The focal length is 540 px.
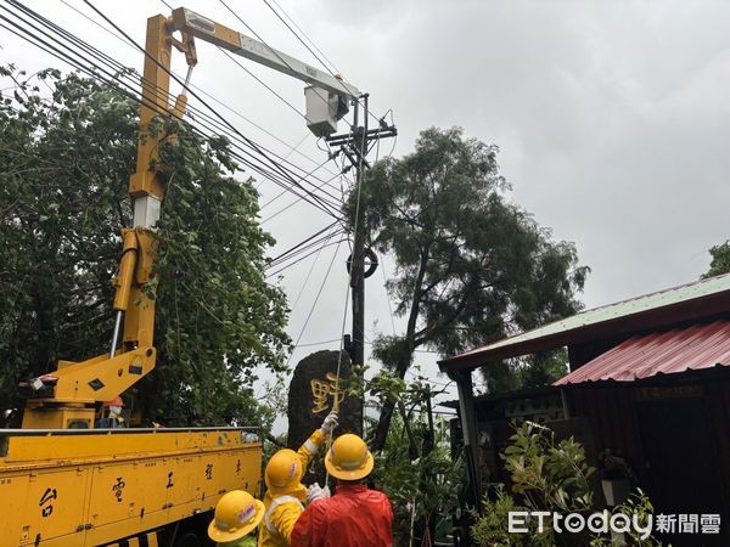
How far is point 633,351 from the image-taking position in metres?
5.81

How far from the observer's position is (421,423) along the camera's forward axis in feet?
29.0

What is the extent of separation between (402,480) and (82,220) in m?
7.22

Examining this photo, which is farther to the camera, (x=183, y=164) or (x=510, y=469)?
(x=183, y=164)

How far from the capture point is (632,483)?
680cm

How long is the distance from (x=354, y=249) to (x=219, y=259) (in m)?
2.72

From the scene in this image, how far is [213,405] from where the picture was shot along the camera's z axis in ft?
35.4

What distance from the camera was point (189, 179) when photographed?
27.3 ft

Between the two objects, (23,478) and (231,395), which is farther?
(231,395)

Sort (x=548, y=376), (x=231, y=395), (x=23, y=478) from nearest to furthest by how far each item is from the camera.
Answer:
(x=23, y=478)
(x=231, y=395)
(x=548, y=376)

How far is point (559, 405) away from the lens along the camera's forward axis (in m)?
7.87

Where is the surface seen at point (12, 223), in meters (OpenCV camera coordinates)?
(-6.14, -0.88, 9.48)

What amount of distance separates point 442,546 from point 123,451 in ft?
14.9

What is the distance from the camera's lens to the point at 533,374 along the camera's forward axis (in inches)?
503

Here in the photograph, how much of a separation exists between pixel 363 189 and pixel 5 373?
7837 millimetres

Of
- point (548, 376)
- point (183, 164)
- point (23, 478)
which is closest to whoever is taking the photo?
point (23, 478)

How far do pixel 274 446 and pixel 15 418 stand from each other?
20.8 feet

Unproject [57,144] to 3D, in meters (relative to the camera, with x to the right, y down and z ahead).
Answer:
(-5.49, -2.31, 9.70)

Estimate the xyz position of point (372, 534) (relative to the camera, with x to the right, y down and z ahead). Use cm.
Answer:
(5, 164, 342)

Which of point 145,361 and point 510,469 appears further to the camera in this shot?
point 145,361

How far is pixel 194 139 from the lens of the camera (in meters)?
8.40

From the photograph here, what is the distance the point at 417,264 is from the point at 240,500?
9185 millimetres

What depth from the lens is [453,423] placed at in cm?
921
